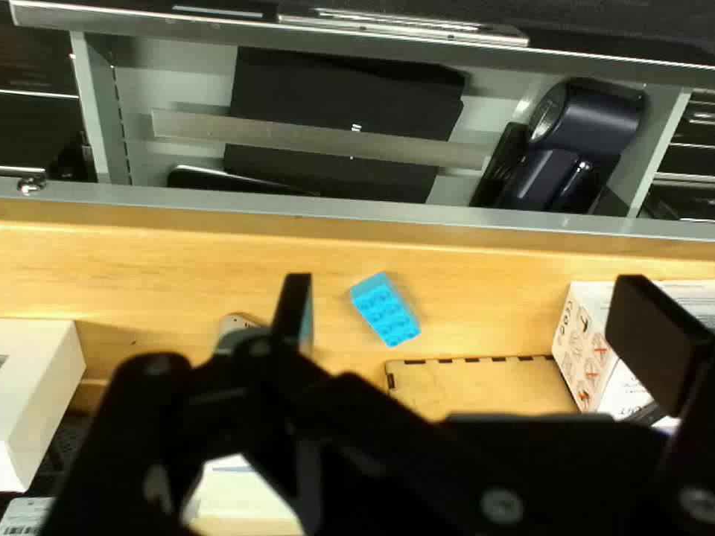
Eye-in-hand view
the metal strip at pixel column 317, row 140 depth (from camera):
21.4 in
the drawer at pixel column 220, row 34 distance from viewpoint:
17.6 in
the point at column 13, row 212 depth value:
17.9 in
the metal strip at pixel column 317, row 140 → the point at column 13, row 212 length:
10.7 in
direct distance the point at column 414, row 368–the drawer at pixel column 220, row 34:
14.0 in
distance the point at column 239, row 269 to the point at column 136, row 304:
4.1 in
